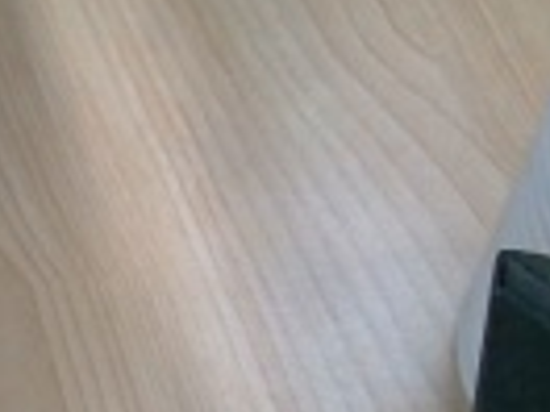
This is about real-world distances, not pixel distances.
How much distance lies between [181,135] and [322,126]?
0.121 ft

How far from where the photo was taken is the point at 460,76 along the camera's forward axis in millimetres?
254

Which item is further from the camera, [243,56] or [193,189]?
[243,56]

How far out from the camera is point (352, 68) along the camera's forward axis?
25.5 cm

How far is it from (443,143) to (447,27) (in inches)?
1.58

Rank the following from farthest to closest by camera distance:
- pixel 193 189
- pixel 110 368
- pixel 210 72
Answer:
pixel 210 72 > pixel 193 189 > pixel 110 368

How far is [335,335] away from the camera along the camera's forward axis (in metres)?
0.211

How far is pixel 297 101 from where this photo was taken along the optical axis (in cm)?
24.9

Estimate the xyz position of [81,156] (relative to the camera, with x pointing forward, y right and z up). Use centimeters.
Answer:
(23.8, -5.2, 1.3)

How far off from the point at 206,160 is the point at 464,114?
0.067 m

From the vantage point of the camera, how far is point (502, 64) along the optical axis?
25.6 cm

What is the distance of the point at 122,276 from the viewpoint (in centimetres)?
21.8

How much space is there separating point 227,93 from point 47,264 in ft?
0.225

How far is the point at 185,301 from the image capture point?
0.705 feet

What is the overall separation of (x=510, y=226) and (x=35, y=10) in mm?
161

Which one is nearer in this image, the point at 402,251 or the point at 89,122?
the point at 402,251

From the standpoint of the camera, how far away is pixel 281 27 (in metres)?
0.263

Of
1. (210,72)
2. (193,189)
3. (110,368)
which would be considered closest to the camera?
(110,368)

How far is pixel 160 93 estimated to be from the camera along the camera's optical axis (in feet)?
0.819

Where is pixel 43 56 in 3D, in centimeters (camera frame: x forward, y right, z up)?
(25.7, -6.7, 4.4)

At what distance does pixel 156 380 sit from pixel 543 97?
0.125 meters

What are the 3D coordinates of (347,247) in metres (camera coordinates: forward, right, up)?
(0.224, 0.016, -0.010)

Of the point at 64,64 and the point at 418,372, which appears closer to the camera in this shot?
the point at 418,372
